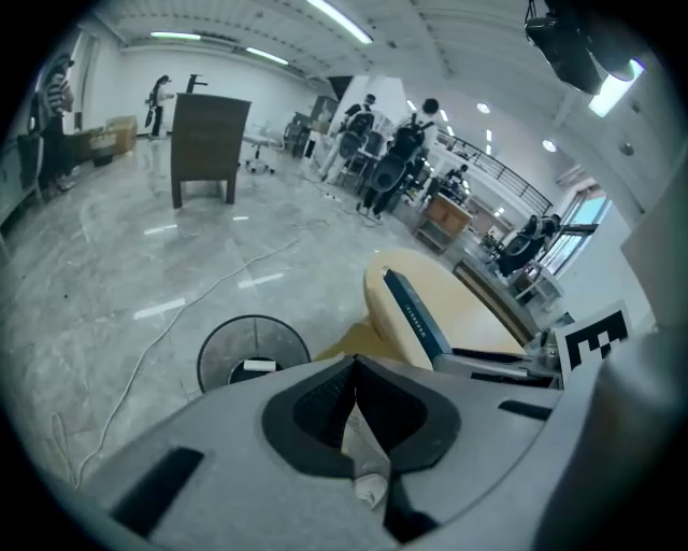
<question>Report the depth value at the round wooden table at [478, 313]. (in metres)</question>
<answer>0.432 m</answer>
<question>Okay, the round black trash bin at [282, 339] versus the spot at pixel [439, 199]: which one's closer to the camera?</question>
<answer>The round black trash bin at [282, 339]</answer>
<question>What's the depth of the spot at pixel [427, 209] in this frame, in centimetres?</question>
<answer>218.9 cm</answer>
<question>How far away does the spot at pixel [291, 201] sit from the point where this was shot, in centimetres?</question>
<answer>148.2 cm</answer>
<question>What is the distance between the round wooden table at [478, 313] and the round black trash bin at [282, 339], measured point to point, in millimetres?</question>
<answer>588 mm</answer>
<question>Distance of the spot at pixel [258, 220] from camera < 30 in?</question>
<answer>No</answer>
